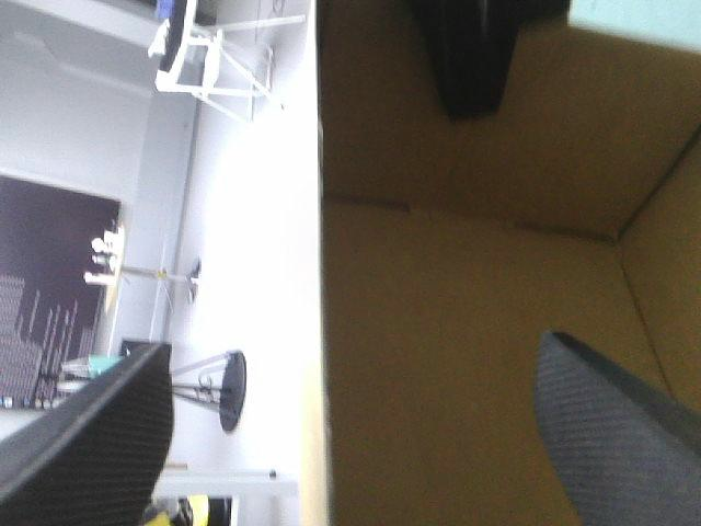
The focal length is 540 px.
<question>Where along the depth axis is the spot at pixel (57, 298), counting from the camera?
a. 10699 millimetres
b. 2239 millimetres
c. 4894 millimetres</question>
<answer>c. 4894 millimetres</answer>
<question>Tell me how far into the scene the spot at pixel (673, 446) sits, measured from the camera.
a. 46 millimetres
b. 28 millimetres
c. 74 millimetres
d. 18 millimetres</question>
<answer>c. 74 millimetres</answer>
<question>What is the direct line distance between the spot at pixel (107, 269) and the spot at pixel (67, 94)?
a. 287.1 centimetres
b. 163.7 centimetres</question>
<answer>b. 163.7 centimetres</answer>
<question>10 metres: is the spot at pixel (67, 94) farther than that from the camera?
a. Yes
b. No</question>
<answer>b. No</answer>
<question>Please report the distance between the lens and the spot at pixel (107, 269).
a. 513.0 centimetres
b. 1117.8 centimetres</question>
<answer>a. 513.0 centimetres</answer>
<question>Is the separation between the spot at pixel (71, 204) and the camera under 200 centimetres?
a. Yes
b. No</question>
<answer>b. No</answer>
